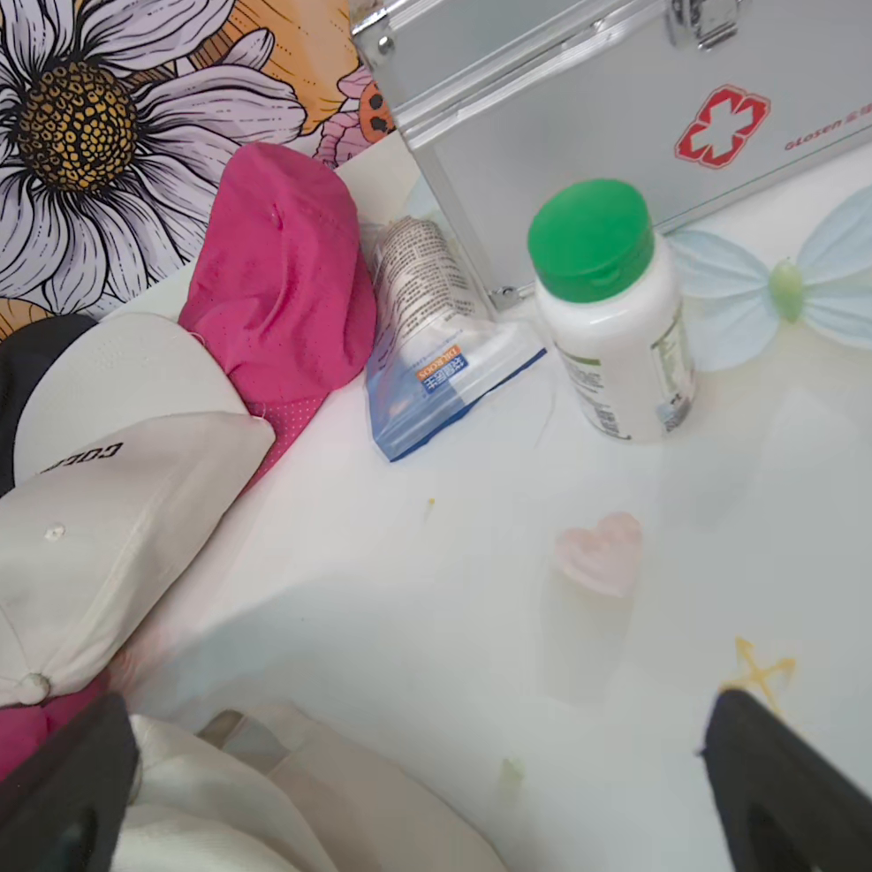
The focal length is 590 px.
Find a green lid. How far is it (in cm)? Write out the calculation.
Position in the image: (590, 230)
Edge pixels: (531, 256), (650, 225)
Size in pixels = √((650 - 531)² + (256 - 225)²) = 123 px
Physical size ≈ 3.8 cm
Depth = focal length · physical size / size in pixels = 590 · 3.8 / 123 = 18.2 cm
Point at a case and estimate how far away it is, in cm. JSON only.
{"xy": [661, 5], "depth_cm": 23.1}
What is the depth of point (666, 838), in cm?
19.3
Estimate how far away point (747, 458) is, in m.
0.237
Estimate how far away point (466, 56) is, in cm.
23.5
